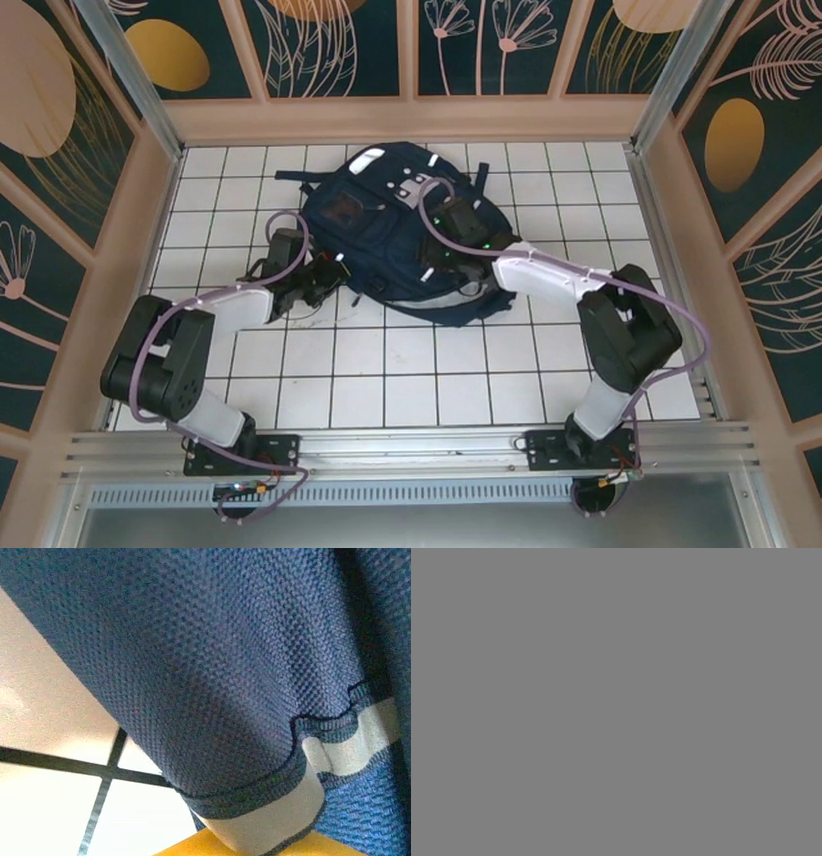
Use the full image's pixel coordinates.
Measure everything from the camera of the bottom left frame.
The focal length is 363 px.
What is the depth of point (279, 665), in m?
0.064
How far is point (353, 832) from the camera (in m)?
0.084
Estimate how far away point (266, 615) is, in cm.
6.0
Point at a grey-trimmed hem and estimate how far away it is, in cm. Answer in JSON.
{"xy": [260, 816], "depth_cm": 6.5}
